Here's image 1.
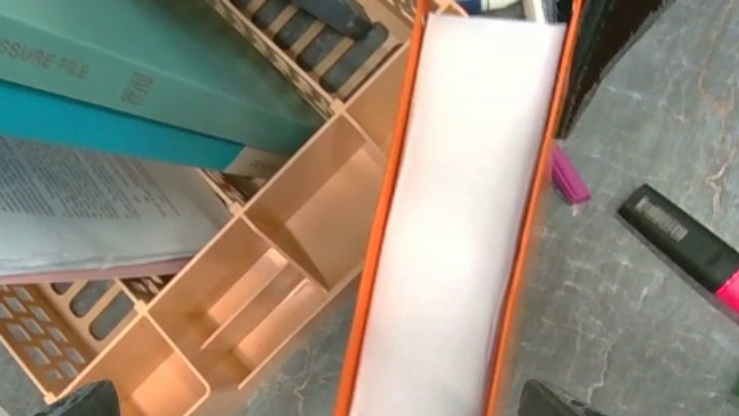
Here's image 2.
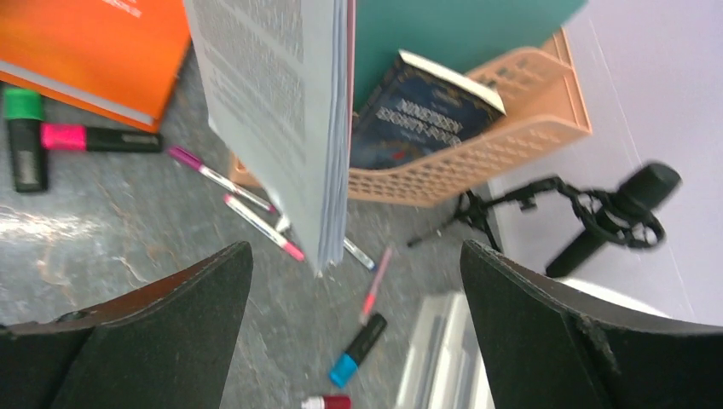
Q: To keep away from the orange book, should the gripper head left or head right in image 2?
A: Right
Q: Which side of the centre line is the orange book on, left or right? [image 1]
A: Right
